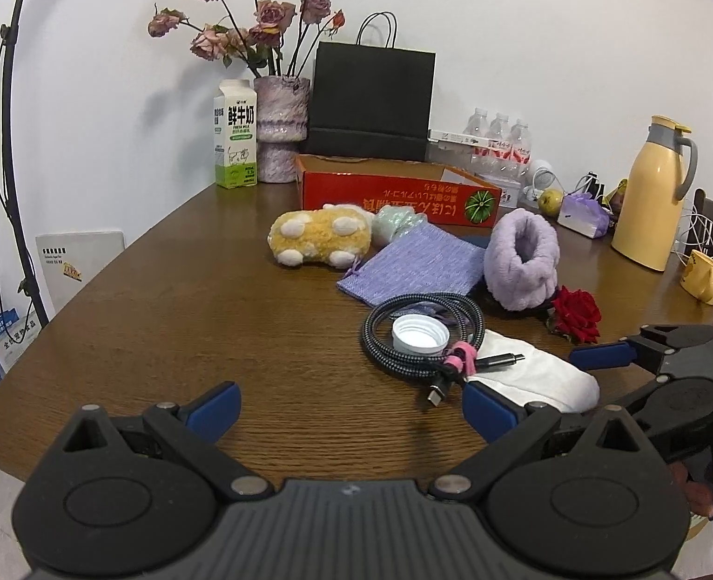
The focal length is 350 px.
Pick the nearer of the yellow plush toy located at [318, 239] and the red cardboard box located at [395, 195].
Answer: the yellow plush toy
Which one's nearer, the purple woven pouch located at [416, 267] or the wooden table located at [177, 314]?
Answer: the wooden table
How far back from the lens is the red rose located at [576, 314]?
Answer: approximately 26.8 centimetres
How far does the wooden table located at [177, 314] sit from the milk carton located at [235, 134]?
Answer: approximately 50.1 centimetres
